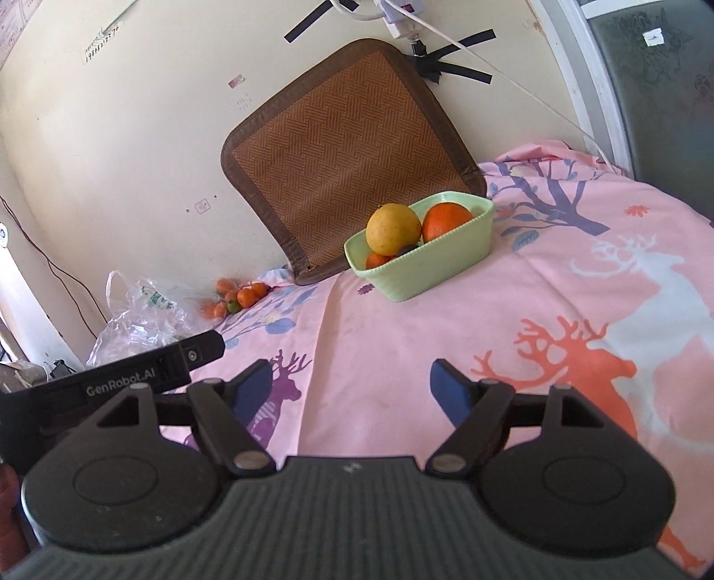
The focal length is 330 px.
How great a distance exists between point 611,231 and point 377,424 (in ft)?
0.963

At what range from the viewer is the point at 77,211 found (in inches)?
25.51

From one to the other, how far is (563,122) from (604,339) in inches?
20.03

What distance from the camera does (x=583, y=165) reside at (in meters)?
0.410

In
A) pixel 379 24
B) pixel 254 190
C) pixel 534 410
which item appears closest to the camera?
pixel 534 410

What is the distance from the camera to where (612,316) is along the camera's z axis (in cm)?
18.6

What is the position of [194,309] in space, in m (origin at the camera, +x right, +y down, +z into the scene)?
(-0.303, 0.047, 0.604)

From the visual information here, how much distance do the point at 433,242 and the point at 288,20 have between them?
0.482 meters

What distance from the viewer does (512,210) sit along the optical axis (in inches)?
15.85

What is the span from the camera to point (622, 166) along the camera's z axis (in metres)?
0.395

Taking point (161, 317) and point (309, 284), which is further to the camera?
point (161, 317)

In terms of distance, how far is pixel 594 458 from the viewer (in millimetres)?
48

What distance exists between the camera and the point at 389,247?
36.7cm

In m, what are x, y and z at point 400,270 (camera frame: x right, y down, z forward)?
(0.052, -0.016, 0.330)

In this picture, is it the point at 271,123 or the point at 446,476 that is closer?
the point at 446,476

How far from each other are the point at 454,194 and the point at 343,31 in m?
0.346

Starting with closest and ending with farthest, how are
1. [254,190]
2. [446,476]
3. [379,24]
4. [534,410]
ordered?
[446,476] < [534,410] < [379,24] < [254,190]

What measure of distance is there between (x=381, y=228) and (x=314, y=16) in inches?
16.61

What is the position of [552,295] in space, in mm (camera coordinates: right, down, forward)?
(171, 8, 242)

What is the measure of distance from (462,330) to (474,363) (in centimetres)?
4.3

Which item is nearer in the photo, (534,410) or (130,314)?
(534,410)

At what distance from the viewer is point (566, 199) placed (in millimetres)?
358

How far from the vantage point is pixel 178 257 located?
68.8 cm
